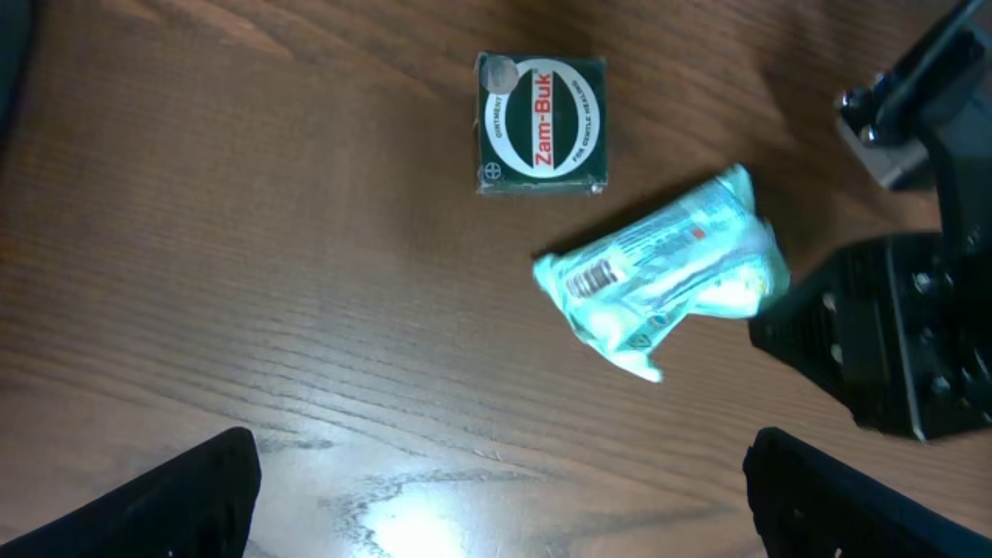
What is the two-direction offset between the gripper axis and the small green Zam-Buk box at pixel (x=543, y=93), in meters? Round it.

Aligning the claw with the small green Zam-Buk box at pixel (x=543, y=93) in the end effector's frame takes 0.02 m right and 0.05 m up.

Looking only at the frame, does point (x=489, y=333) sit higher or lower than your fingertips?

In the frame, point (x=489, y=333) appears higher than the fingertips.

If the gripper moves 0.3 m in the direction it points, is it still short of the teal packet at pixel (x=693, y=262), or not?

Nope.

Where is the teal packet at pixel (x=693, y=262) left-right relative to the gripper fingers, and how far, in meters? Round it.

For the teal packet at pixel (x=693, y=262): 0.09 m right.

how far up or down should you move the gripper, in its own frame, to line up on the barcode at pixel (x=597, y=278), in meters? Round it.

The up/down move of the end effector in its own frame that lines it up with the barcode at pixel (x=597, y=278) is 0.03 m down.

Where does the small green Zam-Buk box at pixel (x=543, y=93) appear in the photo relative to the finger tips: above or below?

In the photo, the small green Zam-Buk box at pixel (x=543, y=93) is above the finger tips.

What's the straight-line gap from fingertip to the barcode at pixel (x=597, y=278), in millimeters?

approx 159 mm

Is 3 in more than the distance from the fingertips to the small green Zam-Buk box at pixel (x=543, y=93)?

Nope.

